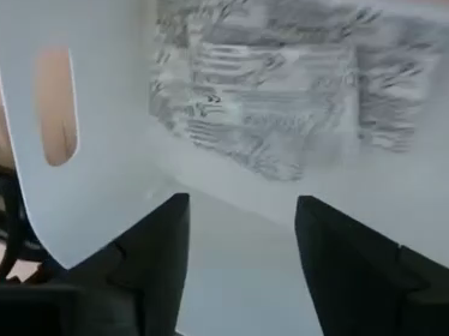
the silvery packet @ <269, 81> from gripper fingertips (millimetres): 81
